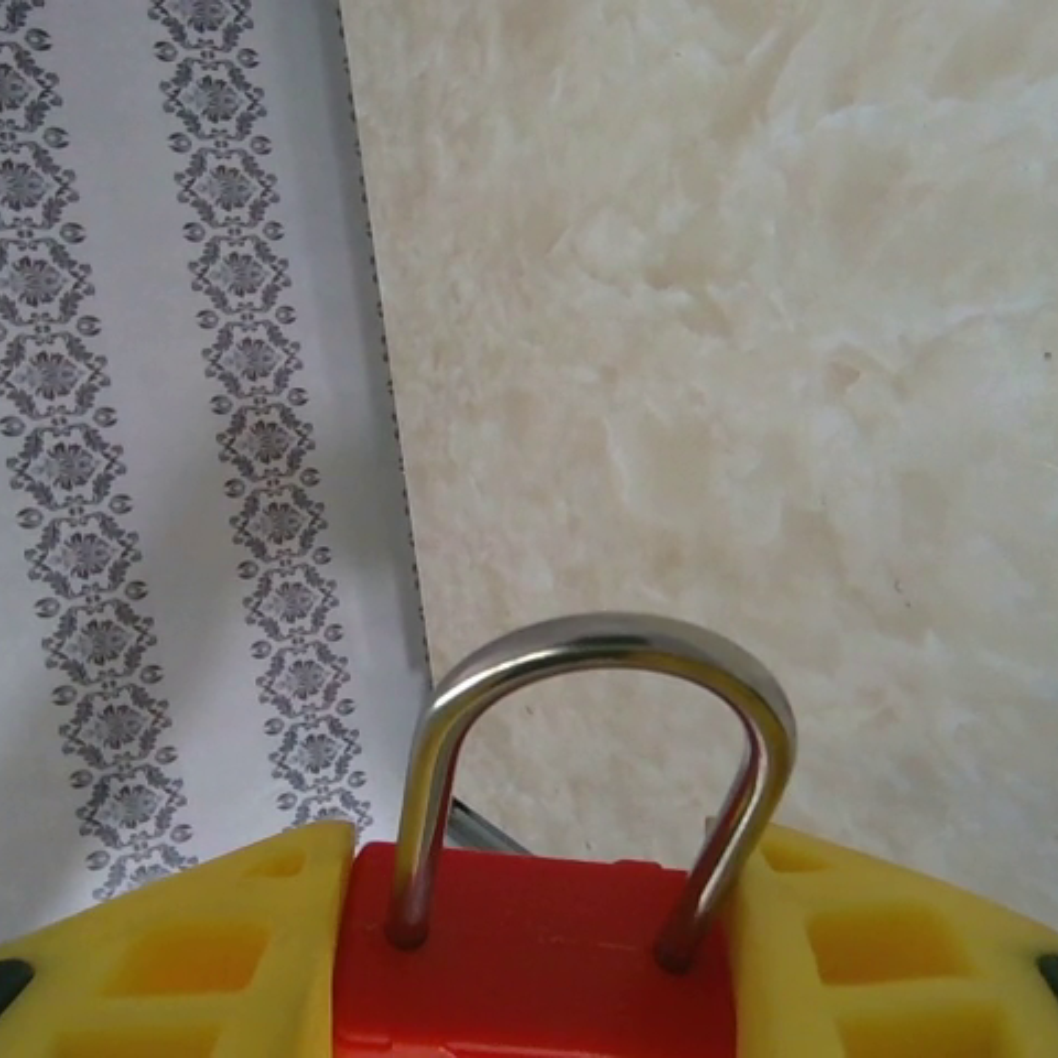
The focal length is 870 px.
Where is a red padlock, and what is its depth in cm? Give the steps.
Position in the image: (472, 953)
Edge pixels: (403, 818), (733, 885)
Apparent span = √((733 - 403)² + (885 - 818)²) = 337 px
Physical span ≈ 3.0 cm
Distance from the camera = focal length × physical span / apparent span = 870 × 3.0 / 337 = 7.7 cm
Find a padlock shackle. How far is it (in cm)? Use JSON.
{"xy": [596, 640], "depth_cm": 6.9}
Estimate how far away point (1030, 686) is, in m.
0.233
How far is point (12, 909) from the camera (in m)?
0.566
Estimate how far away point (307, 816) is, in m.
0.661
